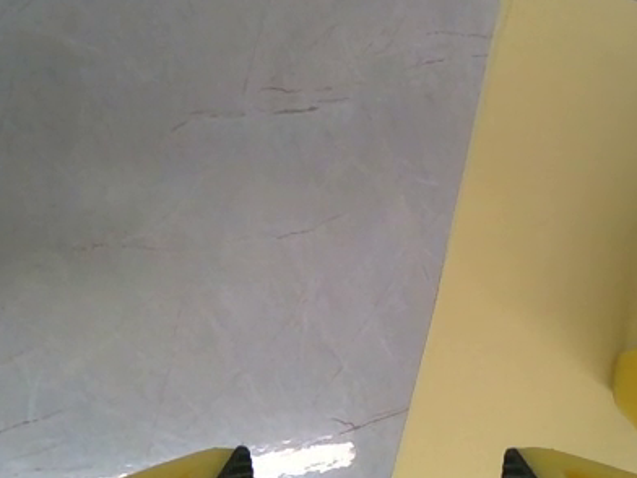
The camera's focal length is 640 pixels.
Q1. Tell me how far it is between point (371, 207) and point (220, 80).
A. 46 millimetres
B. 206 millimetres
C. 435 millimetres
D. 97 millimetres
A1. A

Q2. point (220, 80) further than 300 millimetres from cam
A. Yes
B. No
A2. B

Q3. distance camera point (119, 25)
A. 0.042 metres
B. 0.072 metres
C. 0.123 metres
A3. C

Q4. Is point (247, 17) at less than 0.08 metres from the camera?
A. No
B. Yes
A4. A

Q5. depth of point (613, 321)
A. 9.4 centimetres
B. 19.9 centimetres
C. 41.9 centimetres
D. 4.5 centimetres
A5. B

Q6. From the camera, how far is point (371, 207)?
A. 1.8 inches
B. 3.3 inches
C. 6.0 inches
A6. C

